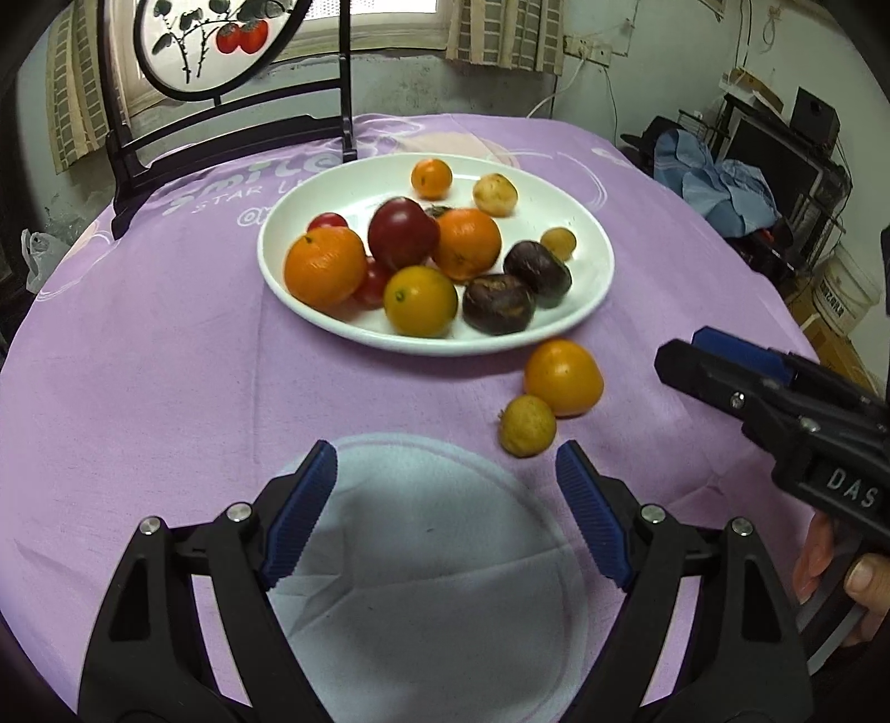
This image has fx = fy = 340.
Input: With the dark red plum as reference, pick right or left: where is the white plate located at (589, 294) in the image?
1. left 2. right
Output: 2
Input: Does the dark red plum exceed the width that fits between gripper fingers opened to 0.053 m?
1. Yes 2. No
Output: 2
